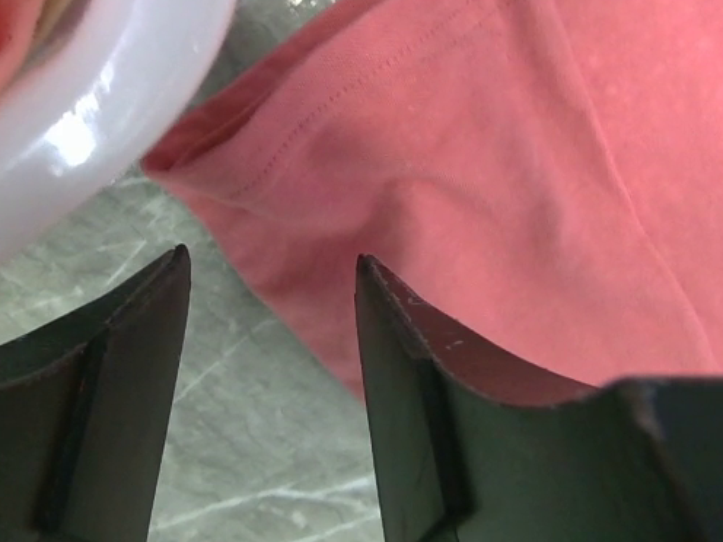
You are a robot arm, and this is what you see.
Does the hand's line of travel pass the cloth seen at (518, 120) at a distance of 3.1 centimeters or less? Yes or no?
no
How much farther forward along the gripper's axis is the cloth seen at (518, 120) than the fingertips? Tell me briefly.
Roughly 5.0 centimeters ahead of the tips.
